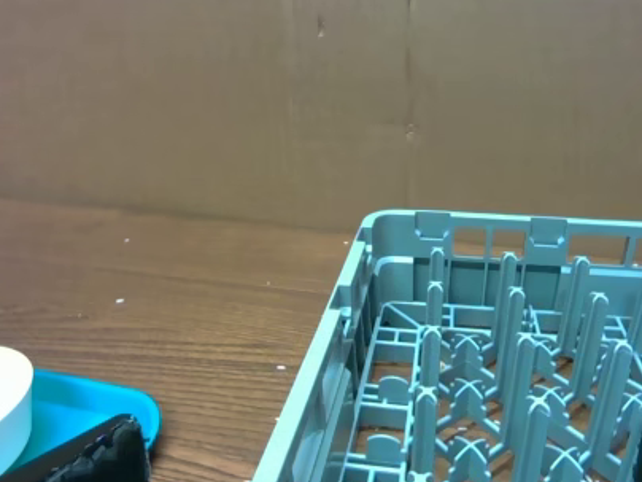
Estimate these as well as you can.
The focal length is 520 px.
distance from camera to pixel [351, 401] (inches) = 12.8
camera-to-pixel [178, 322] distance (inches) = 19.3
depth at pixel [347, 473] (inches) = 11.6
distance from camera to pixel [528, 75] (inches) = 20.2
